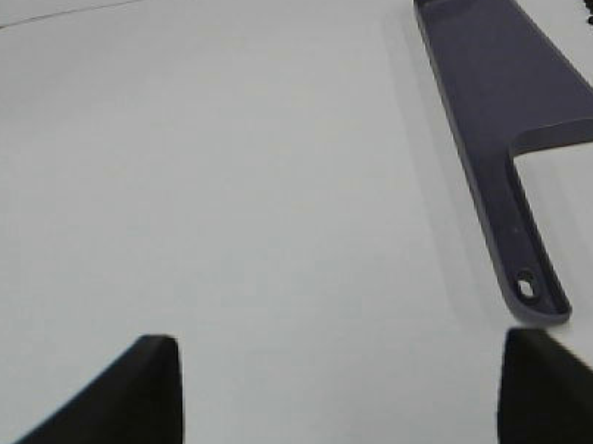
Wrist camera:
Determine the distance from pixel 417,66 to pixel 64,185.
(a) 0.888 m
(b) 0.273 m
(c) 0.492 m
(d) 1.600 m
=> (b)
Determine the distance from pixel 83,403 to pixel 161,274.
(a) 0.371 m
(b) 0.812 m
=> (a)
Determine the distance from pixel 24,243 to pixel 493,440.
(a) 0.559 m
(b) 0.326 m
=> (b)
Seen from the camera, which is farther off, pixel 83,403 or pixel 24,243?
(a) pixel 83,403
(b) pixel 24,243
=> (b)
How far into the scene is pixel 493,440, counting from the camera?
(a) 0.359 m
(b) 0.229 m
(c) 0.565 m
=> (a)
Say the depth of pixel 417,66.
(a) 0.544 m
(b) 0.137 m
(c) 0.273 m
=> (a)
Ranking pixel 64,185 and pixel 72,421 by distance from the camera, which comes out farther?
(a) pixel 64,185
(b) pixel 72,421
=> (a)
